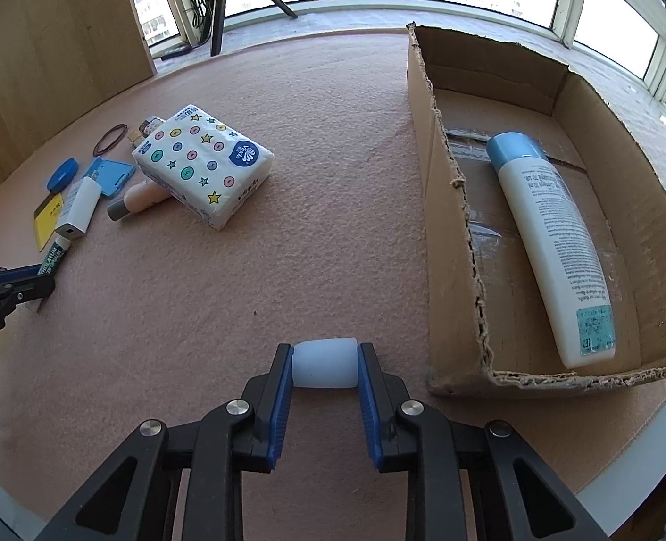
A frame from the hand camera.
the spot at x=544, y=110 camera range (cm) = 19.8
measured depth of the spot at x=310, y=259 (cm) = 15.0
shallower of the spot at x=342, y=416 and the spot at x=178, y=461 = spot at x=178, y=461
camera depth of the spot at x=396, y=345 (cm) = 12.8
